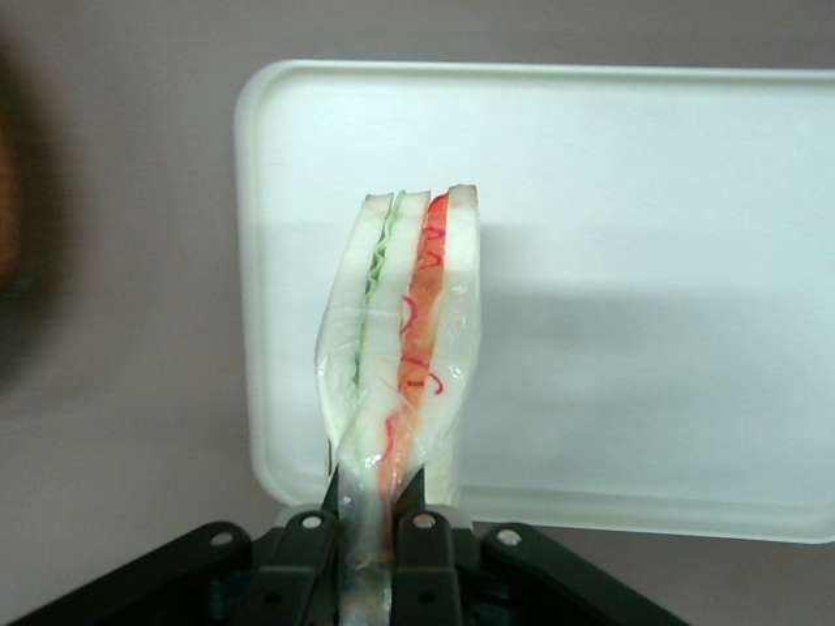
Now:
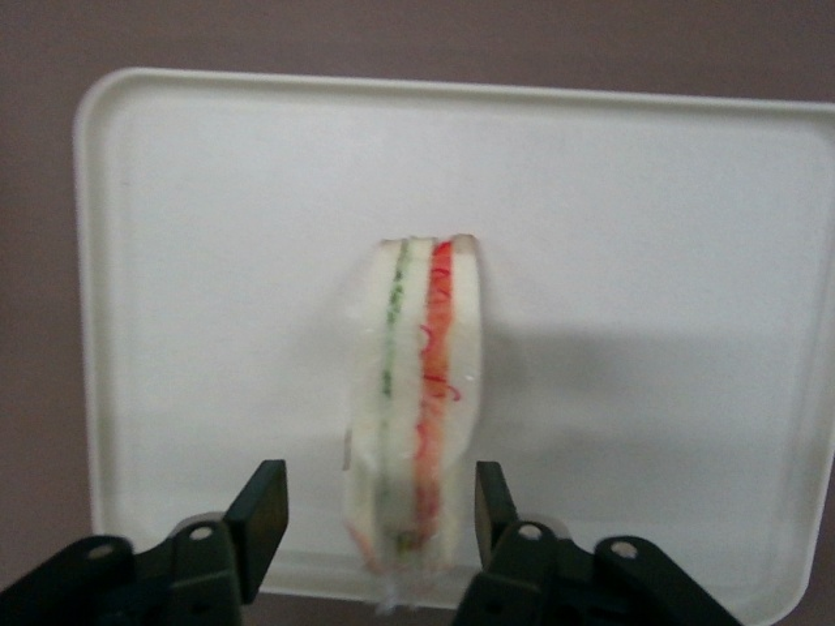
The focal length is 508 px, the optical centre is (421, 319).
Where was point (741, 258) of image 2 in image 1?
out of view
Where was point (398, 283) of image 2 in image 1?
moved
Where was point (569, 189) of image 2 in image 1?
[680, 162]
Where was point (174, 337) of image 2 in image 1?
[323, 300]
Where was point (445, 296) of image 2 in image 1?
moved
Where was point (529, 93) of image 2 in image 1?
[648, 74]
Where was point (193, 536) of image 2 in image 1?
on the gripper
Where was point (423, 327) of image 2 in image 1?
moved
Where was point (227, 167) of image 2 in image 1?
[372, 148]
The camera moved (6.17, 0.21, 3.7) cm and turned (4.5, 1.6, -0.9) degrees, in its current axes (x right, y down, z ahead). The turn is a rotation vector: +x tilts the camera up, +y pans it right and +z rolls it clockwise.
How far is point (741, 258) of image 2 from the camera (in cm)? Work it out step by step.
Same point in image 1: out of view, so can't triangulate
Depth by eye: about 24.6 cm
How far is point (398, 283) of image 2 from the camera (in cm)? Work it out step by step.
Same point in image 1: it moved, so can't triangulate
Depth by eye: about 21.3 cm
